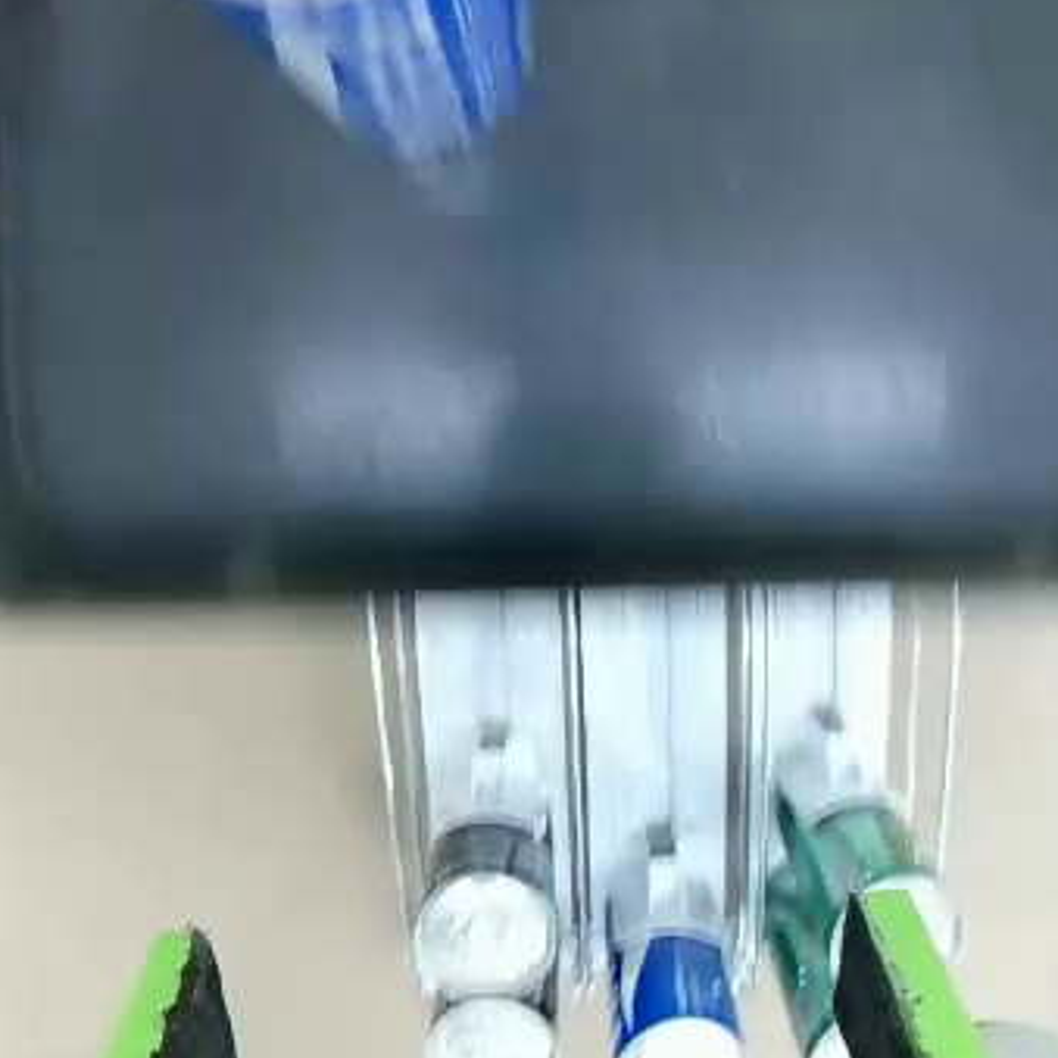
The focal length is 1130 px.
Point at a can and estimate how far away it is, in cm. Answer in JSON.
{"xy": [678, 1037], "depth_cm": 38.9}
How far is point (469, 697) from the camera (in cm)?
50.3
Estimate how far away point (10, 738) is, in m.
0.539
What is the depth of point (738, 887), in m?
0.517
